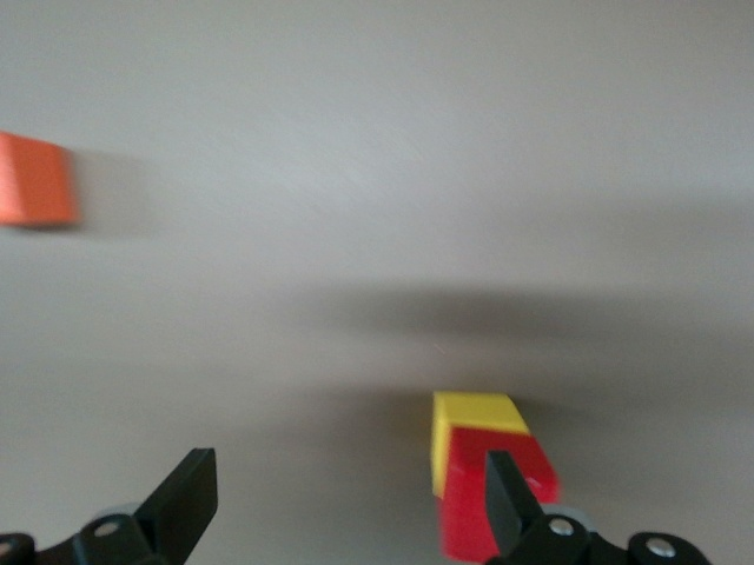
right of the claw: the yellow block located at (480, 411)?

Yes.

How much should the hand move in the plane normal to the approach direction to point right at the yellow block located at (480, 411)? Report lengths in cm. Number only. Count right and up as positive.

7.2, -2.6

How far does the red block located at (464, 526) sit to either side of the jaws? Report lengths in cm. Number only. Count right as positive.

5.3

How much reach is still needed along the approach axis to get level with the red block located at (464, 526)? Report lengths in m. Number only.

0.061

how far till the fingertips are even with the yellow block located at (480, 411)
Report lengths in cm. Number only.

11.9

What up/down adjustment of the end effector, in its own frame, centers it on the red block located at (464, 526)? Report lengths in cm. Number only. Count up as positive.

-6.5

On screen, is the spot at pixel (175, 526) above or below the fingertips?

Below.

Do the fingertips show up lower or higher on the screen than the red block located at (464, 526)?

Higher.

